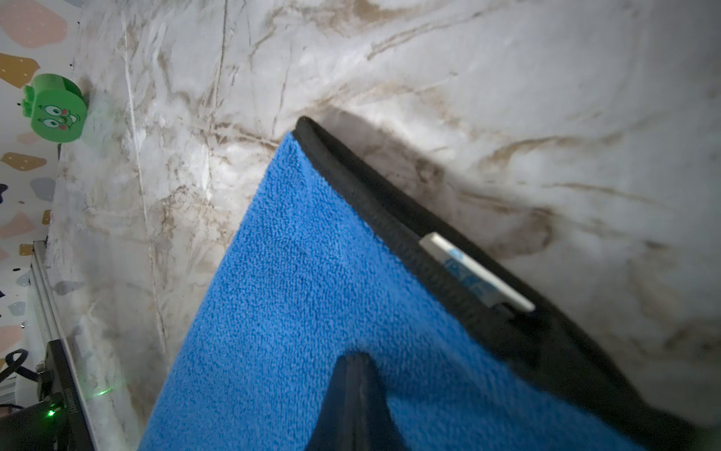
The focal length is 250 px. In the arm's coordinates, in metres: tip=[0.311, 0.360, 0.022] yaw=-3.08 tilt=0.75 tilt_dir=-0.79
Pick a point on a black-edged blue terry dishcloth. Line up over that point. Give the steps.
Black-edged blue terry dishcloth: pixel (312, 312)
Where the gripper would land: (362, 362)
Error right in the picture ≈ -0.019 m
Error up in the picture ≈ 0.016 m
Picture right, in the arm's axes = (cos(yaw), sin(yaw)) = (cos(-3.08), sin(-3.08)) = (-0.998, -0.062)
Picture up, in the arm's axes = (-sin(yaw), cos(yaw)) = (0.062, -0.998)
Move = error right * picture right + error up * picture up = -0.019 * (-0.998, -0.062) + 0.016 * (0.062, -0.998) = (0.020, -0.015) m
New position = tip + move = (0.311, 0.360) + (0.020, -0.015) = (0.331, 0.345) m
Distance to move = sqrt(0.020^2 + (-0.015)^2) = 0.025 m
Lined up before the move (within 0.02 m)? 0.025 >= 0.02, so no
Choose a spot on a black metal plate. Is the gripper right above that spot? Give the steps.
Black metal plate: pixel (66, 384)
Where the gripper would land: (362, 362)
Error right in the picture ≈ -0.385 m
Error up in the picture ≈ -0.109 m
Picture right, in the arm's axes = (cos(yaw), sin(yaw)) = (cos(-3.08), sin(-3.08)) = (-0.998, -0.062)
Picture up, in the arm's axes = (-sin(yaw), cos(yaw)) = (0.062, -0.998)
Move = error right * picture right + error up * picture up = -0.385 * (-0.998, -0.062) + (-0.109) * (0.062, -0.998) = (0.377, 0.133) m
New position = tip + move = (0.311, 0.360) + (0.377, 0.133) = (0.688, 0.493) m
Distance to move = sqrt(0.377^2 + 0.133^2) = 0.400 m
Lined up (within 0.02 m)? 0.400 >= 0.02, so no
